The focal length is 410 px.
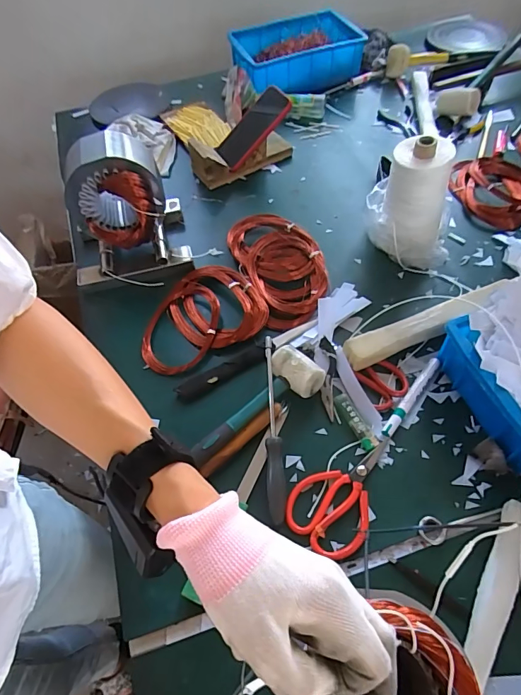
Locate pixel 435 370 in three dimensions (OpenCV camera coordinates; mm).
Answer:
(243, 35, 586)

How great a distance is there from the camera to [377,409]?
55.2 cm

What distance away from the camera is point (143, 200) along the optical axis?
62.8cm

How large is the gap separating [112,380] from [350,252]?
56.2 centimetres

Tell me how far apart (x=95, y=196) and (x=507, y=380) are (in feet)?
2.013

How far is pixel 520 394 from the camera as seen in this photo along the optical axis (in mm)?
475

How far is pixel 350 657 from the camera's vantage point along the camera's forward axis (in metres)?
0.193

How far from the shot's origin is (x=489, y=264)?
70.5 cm

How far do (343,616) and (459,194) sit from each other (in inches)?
31.86

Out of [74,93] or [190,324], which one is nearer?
[190,324]

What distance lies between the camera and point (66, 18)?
120.5cm

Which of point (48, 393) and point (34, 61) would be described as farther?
point (34, 61)

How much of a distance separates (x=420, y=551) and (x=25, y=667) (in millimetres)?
534

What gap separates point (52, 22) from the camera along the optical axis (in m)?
1.216

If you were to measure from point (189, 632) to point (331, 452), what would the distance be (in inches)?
10.33

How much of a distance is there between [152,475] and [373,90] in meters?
1.124

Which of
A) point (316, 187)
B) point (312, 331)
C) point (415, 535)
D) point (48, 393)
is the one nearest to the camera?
point (48, 393)

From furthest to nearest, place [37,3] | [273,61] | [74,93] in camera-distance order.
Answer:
[74,93] → [37,3] → [273,61]

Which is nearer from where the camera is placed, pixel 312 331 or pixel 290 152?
pixel 312 331

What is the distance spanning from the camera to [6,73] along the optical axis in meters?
1.273

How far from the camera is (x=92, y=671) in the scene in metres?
0.763

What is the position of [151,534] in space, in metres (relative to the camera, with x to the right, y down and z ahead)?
(-0.073, 0.125, 0.263)

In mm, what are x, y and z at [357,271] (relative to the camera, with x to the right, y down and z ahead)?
(166, -128, 740)
